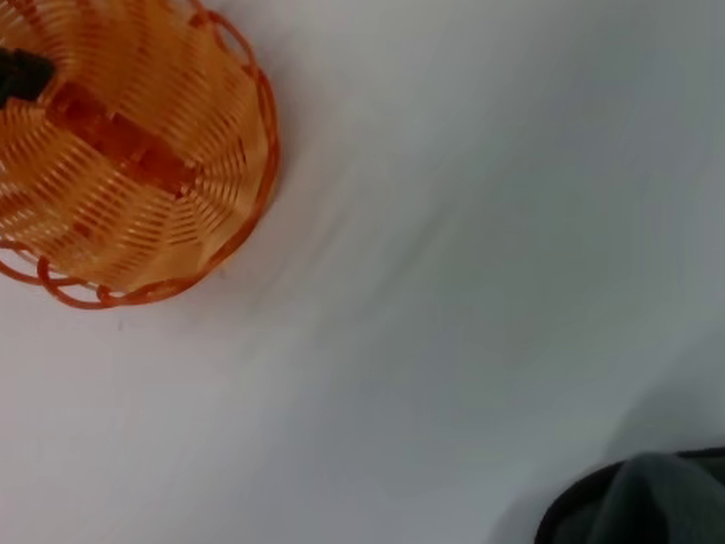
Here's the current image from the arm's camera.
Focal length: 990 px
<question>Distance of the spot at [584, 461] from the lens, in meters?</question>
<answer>0.349 meters</answer>
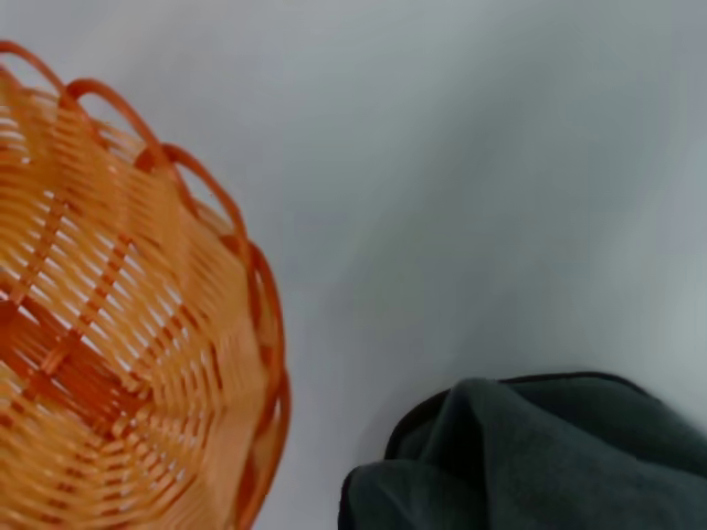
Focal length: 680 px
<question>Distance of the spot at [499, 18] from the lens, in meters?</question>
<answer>0.317 meters</answer>
